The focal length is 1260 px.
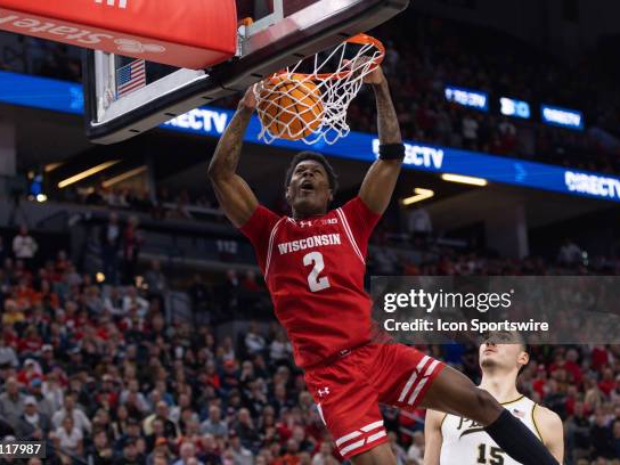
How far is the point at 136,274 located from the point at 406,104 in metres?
7.96

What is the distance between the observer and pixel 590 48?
1545 inches

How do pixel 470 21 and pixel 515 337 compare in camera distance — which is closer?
pixel 515 337

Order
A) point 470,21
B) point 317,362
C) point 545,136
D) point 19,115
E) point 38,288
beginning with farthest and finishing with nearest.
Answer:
point 470,21 > point 545,136 > point 19,115 > point 38,288 > point 317,362

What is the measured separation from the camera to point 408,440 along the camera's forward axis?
711 inches

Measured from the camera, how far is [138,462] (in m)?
13.7

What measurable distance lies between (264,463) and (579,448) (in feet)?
19.4

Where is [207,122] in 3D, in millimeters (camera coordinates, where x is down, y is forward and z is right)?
(-2103, 24153, -1950)

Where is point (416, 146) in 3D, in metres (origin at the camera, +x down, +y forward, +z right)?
(-1.85, 27.13, 2.29)

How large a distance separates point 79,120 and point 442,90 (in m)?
9.45

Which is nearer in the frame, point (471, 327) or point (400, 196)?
point (471, 327)

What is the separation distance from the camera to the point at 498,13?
125 ft

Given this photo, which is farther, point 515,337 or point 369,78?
point 515,337

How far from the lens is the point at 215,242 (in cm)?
2576

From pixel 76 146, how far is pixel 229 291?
607 cm

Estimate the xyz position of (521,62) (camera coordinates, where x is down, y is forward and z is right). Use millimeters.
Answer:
(-5007, 37136, 6213)

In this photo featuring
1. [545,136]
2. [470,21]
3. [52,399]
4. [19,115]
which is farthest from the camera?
[470,21]

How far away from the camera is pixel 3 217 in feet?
79.0

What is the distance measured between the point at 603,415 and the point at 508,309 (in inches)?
153

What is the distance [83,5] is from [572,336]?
66.5 feet

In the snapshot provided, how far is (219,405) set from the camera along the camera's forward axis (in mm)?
16560

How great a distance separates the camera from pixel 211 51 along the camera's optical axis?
6.09 m

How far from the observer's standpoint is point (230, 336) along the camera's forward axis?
896 inches
